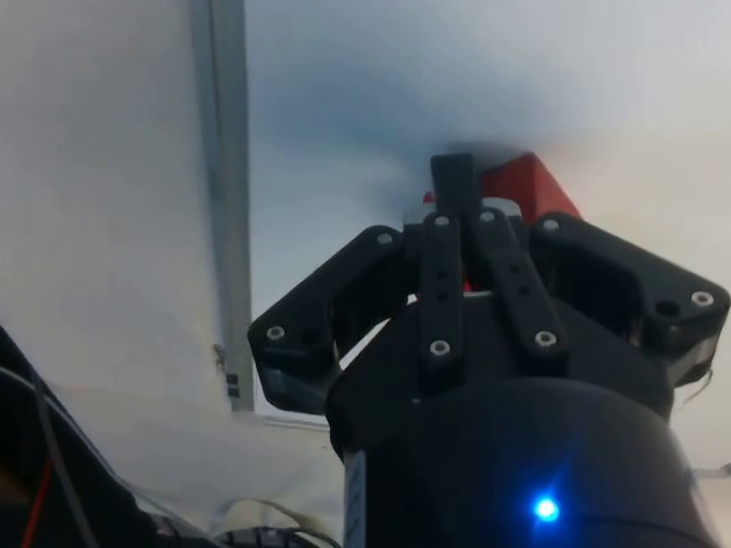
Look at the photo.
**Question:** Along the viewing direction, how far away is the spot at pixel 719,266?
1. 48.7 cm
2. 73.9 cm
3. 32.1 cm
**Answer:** 3. 32.1 cm

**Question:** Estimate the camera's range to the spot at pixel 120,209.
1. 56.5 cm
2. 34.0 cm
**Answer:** 2. 34.0 cm

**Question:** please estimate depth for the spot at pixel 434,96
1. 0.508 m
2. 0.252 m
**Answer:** 2. 0.252 m

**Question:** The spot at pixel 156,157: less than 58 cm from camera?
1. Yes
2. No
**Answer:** 1. Yes

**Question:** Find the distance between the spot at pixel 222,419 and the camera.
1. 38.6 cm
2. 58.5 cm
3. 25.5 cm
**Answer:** 2. 58.5 cm

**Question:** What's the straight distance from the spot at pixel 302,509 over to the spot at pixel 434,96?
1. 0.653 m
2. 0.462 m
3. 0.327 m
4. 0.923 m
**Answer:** 1. 0.653 m

